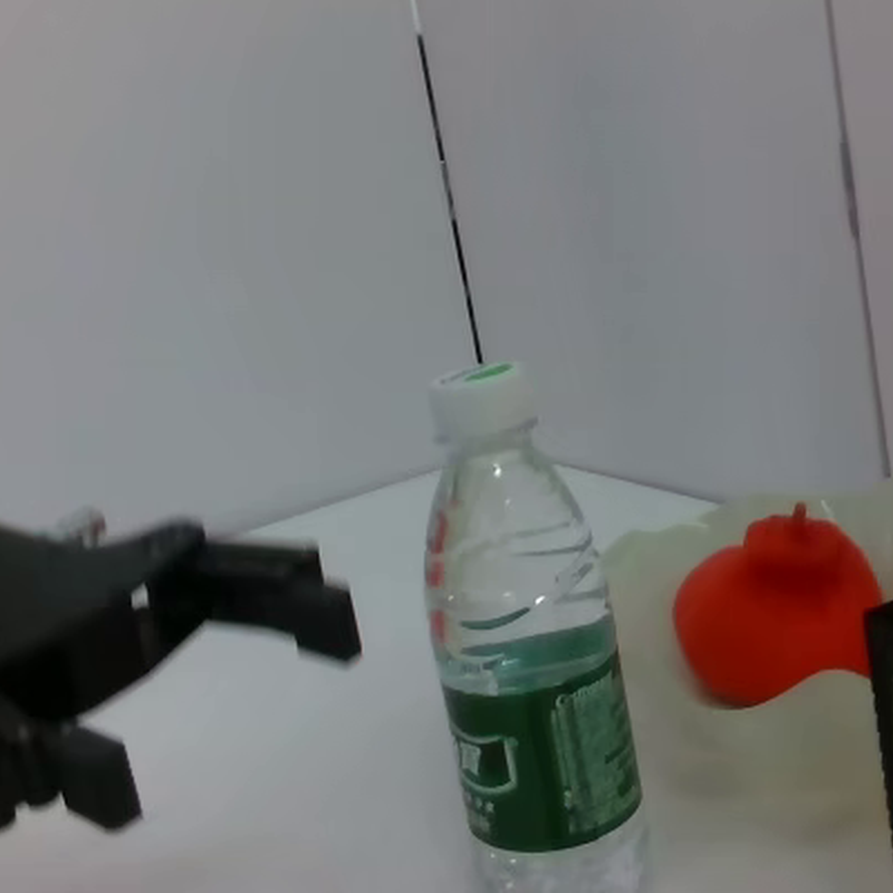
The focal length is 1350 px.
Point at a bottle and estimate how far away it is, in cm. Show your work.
Pixel: (530, 670)
Opposite edges: (435, 650), (613, 619)
Size in the image = sqrt((613 - 435)^2 + (650 - 619)^2) = 181 px
True size ≈ 5.8 cm
Depth = focal length * true size / size in the image = 1350 * 5.8 / 181 = 43.3 cm
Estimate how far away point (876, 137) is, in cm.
66.0
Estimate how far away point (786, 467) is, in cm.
77.7
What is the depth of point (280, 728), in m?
0.635
